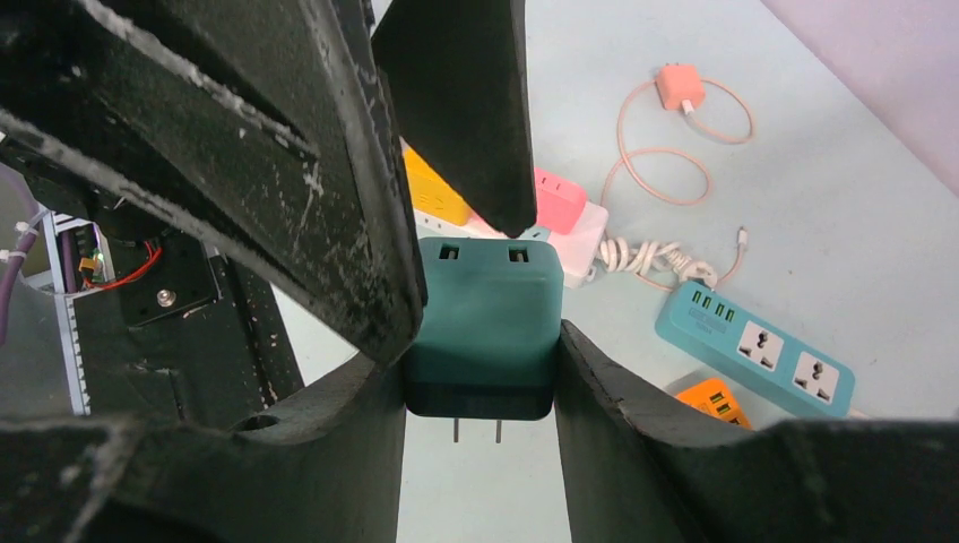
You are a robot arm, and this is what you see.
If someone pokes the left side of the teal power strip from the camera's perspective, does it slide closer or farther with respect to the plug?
farther

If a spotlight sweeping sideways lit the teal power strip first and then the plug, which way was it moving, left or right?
left

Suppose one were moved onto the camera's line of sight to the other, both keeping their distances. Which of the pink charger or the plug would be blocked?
the pink charger

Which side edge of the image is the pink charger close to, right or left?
right

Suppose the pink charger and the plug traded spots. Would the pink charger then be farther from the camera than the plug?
no

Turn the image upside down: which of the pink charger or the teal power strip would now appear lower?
the pink charger

